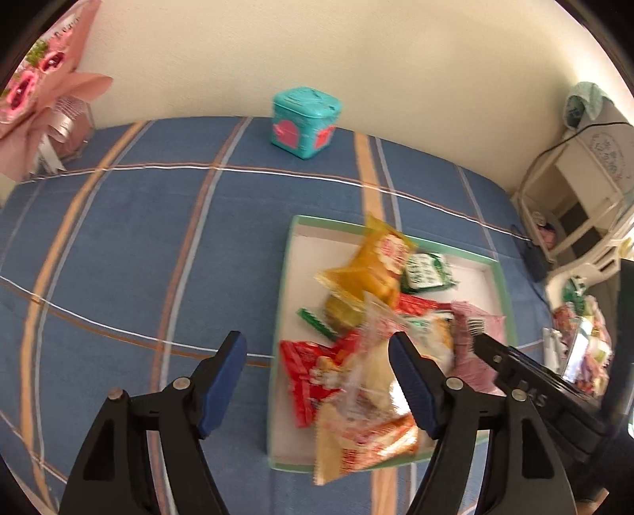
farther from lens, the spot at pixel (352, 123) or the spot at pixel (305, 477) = the spot at pixel (352, 123)
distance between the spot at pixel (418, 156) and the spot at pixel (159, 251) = 0.457 m
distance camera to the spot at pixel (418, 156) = 0.404 m
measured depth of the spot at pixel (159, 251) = 0.221 m
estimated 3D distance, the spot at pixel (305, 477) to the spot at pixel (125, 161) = 0.473 m
